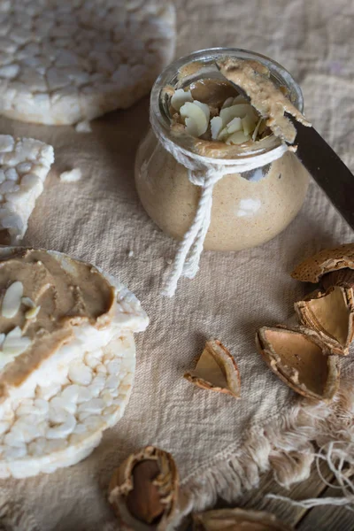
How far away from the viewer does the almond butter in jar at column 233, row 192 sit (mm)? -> roughly 383 millimeters
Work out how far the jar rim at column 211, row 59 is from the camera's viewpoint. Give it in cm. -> roughly 39.4 centimeters
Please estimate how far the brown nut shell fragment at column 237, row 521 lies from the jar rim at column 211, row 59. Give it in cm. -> roughly 18.0 centimeters
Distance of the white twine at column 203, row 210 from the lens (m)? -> roughly 0.378 meters
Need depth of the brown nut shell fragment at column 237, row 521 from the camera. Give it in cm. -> roughly 34.2 centimeters
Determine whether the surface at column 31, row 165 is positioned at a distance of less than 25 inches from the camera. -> yes
